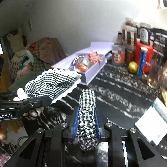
In terms of depth, which comes first from the camera: the spot at (80, 127) or the spot at (28, 61)? Answer: spot at (80, 127)
How far would I have to move to get from the small gingham roll located at (87, 113) to the spot at (144, 37) in a straight line? Give it in inches. Answer: 16.3
From this vantage point, how far off is the small gingham roll located at (87, 113)? Give it in inches. Answer: 4.0
Along the viewing direction, how far away is the spot at (60, 54)? Give it in inches. Answer: 38.5
